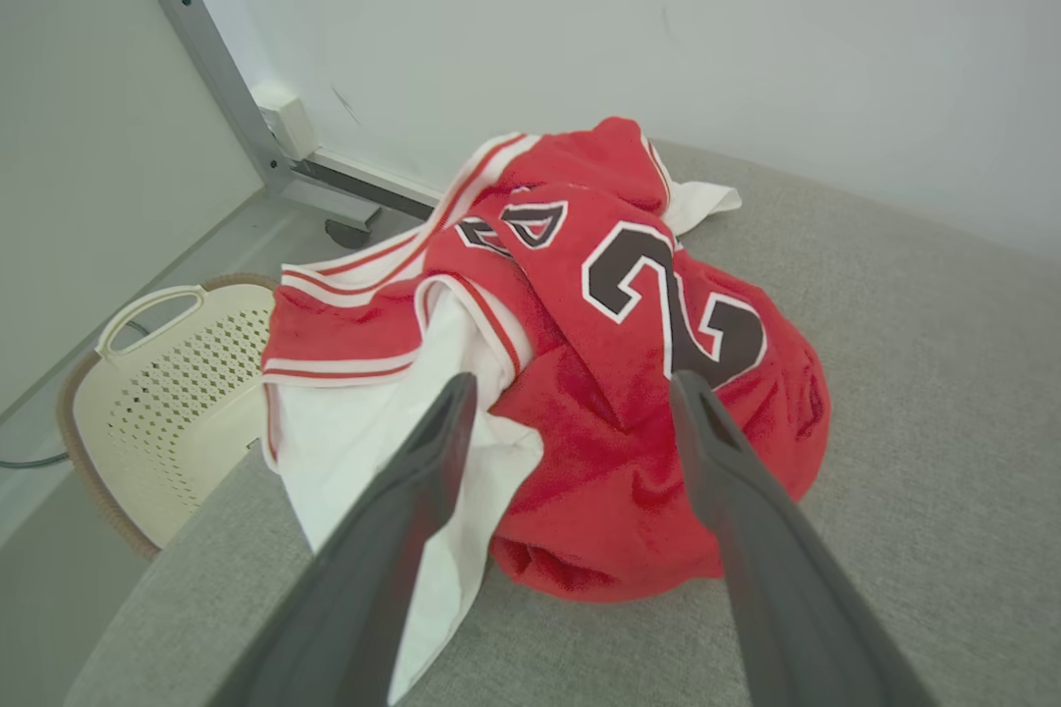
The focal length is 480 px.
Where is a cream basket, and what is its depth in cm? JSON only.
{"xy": [164, 393], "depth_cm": 54.7}
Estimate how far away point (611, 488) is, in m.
0.160
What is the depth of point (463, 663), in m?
0.165
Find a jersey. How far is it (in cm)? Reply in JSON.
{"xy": [626, 441], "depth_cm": 18.2}
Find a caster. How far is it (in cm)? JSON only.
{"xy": [344, 234], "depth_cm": 75.3}
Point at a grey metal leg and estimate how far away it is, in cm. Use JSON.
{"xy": [231, 99], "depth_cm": 63.3}
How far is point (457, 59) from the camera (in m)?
0.527
